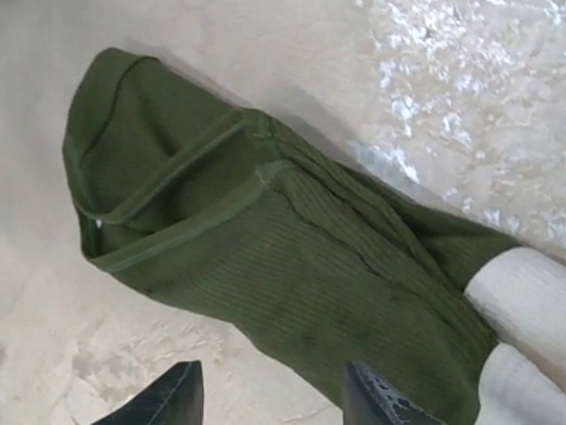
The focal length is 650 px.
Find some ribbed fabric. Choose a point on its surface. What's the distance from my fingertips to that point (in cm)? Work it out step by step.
Where the fingertips would meet: at (268, 372), depth ≈ 14.6 cm
Ribbed fabric: at (256, 235), depth ≈ 22.4 cm
Forward = object depth - fingertip depth = 22.4 - 14.6 = 7.8 cm
Right of the fingertips ≈ -0.6 cm
Down from the fingertips ≈ -2.8 cm
Distance = √(forward² + right² + down²) = √(7.8² + (-0.6)² + (-2.8)²) = 8.3 cm
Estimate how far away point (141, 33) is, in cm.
30.1
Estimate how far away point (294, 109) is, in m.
0.246
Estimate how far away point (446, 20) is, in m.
0.206
